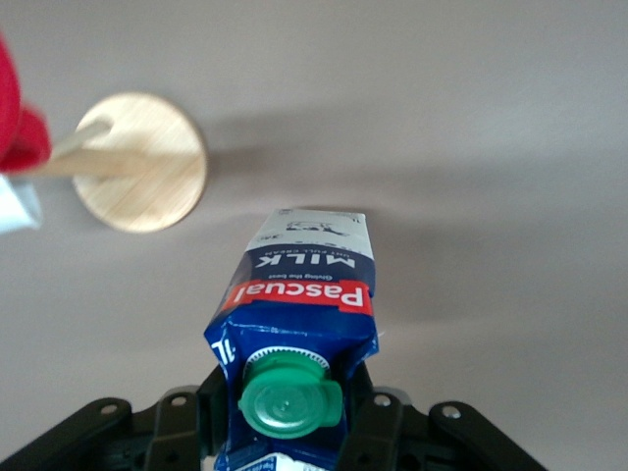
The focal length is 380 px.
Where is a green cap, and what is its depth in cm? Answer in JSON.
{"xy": [290, 399], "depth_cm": 12.8}
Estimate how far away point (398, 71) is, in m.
0.341
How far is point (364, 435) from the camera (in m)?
0.094
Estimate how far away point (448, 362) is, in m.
0.388
